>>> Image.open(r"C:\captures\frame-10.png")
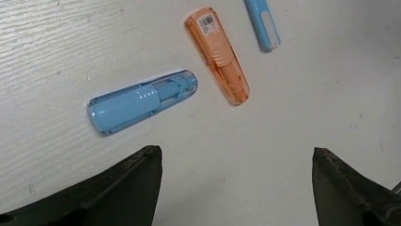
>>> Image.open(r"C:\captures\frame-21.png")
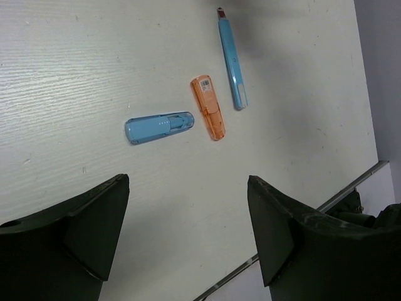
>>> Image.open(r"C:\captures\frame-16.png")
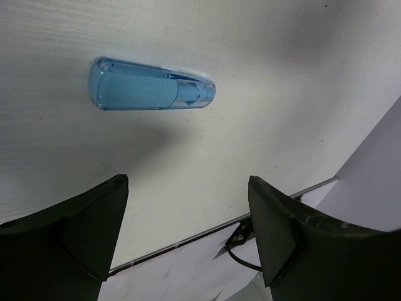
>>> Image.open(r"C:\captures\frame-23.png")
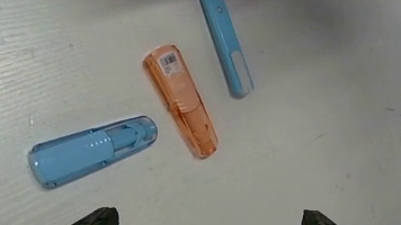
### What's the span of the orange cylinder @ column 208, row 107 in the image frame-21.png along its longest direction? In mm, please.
85 mm

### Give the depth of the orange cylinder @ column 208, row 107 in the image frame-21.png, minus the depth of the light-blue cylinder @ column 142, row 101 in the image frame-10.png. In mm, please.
49 mm

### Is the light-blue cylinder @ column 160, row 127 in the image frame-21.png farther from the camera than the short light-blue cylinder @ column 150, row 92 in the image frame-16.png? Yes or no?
yes

